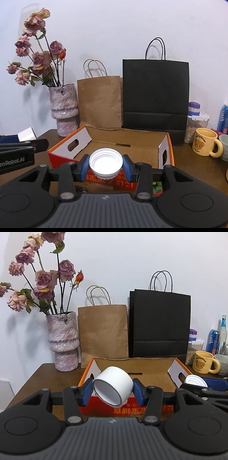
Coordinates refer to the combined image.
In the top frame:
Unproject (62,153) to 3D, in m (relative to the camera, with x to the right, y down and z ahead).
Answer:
(-0.159, 0.120, 0.370)

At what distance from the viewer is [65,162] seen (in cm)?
30.2

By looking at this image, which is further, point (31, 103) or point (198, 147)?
point (31, 103)

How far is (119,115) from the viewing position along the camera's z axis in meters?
0.545

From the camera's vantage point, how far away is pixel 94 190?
27.5 cm

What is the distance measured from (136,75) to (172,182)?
0.435m

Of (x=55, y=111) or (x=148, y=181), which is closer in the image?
(x=148, y=181)

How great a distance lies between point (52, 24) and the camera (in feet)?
1.801

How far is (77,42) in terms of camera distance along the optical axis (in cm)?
56.4

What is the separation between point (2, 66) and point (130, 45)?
961 mm

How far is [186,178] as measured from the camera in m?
0.068

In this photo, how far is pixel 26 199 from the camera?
0.040 metres

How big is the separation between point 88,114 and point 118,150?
0.222 m

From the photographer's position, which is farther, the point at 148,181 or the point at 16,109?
the point at 16,109

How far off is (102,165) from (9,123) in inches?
43.49

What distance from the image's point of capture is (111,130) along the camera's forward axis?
0.496m

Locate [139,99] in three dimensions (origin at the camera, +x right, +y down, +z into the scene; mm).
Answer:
(95, -55, 473)

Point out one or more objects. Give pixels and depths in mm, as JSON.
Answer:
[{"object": "white jar lid", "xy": [105, 164], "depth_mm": 133}, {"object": "cardboard box", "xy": [142, 138], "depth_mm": 465}]
